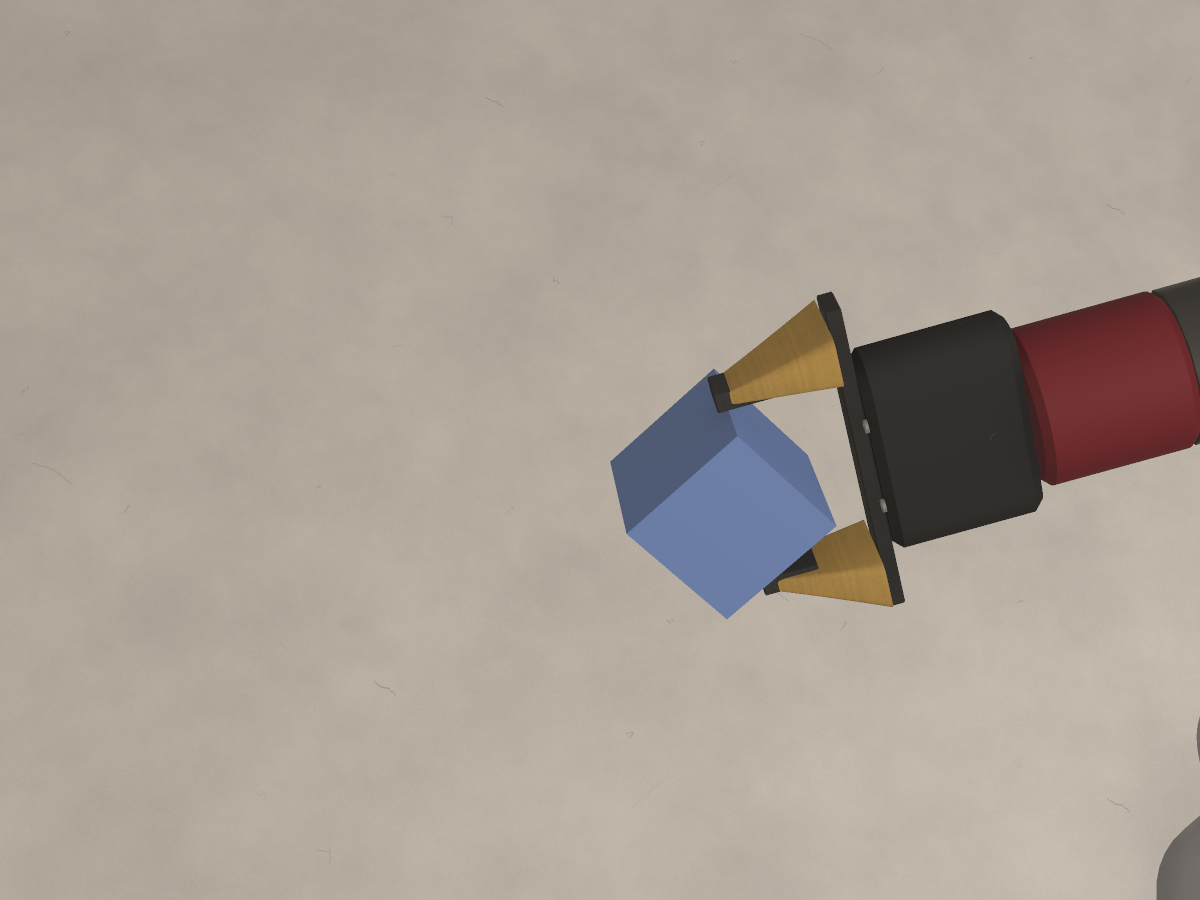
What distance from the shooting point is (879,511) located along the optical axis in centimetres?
75.1

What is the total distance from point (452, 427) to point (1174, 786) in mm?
346

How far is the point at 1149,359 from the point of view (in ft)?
2.347

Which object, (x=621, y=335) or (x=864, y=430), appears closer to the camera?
(x=864, y=430)

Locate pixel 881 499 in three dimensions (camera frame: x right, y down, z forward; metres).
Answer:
(0.102, 0.018, 0.745)

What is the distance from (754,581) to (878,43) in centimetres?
41.1

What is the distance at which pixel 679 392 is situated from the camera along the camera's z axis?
36.74 inches

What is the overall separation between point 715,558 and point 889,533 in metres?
0.071

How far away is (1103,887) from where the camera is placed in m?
0.843

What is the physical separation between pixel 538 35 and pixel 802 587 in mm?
383

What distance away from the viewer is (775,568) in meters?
0.735

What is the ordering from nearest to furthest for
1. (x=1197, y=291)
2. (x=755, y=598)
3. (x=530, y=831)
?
(x=1197, y=291)
(x=530, y=831)
(x=755, y=598)

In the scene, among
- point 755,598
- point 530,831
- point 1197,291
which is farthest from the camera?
point 755,598

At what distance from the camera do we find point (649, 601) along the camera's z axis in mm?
881

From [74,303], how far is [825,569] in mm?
372

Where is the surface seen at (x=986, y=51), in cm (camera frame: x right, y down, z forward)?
(19.8, -20.5, 105.4)

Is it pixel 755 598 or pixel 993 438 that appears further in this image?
pixel 755 598

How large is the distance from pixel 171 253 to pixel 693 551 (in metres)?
0.333

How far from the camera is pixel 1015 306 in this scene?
97.9cm

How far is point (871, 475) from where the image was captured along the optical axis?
743mm

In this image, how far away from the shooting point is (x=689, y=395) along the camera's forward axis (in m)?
0.755

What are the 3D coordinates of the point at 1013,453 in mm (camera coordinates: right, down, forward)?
(148, 1, 737)

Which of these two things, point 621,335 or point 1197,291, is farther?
point 621,335
